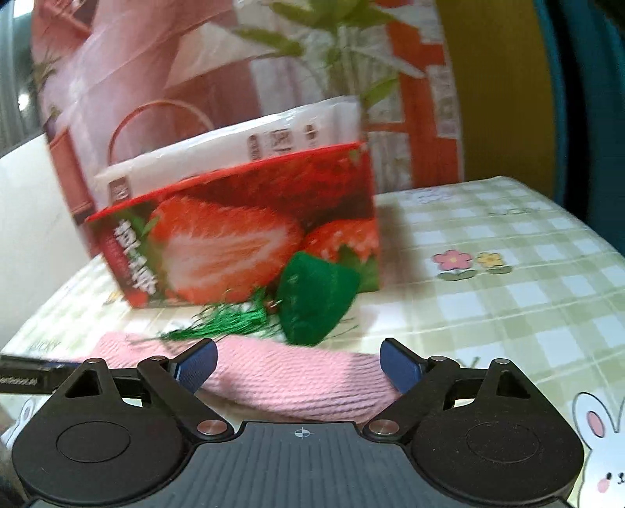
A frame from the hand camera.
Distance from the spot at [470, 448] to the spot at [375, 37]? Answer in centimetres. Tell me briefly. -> roughly 60.5cm
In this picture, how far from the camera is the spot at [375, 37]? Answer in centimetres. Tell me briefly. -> Roughly 40.1cm from the viewpoint.
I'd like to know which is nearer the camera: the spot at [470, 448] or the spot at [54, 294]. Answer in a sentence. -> The nearer one is the spot at [470, 448].
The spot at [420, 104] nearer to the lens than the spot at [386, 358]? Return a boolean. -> False
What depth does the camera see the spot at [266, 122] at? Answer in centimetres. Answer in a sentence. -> The spot at [266, 122] sits about 22.1cm away.
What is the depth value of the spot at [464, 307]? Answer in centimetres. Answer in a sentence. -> That's 20.7cm.
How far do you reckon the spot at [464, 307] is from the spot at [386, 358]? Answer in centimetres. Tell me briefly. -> roughly 12.7cm
